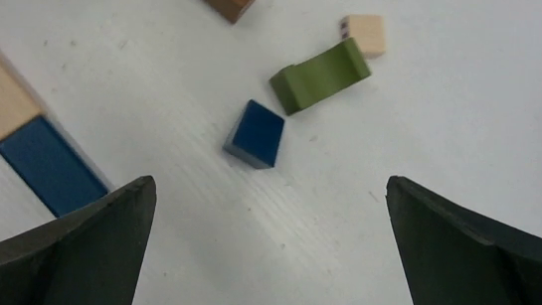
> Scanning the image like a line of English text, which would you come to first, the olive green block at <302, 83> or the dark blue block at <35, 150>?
the dark blue block
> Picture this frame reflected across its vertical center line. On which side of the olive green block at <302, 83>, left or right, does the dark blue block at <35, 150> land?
right
